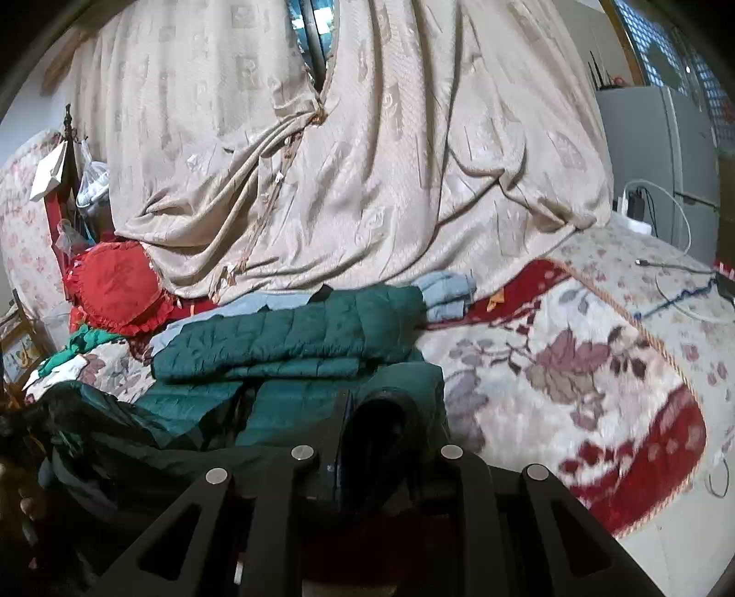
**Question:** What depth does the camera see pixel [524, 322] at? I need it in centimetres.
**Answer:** 43.9

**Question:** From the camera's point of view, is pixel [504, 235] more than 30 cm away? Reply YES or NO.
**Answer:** YES.

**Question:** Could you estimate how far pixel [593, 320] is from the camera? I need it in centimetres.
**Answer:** 29.3

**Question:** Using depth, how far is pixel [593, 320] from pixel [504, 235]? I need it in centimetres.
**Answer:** 29.4

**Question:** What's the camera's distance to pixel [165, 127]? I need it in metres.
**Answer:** 0.668

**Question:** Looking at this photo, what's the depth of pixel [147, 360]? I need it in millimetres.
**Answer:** 550

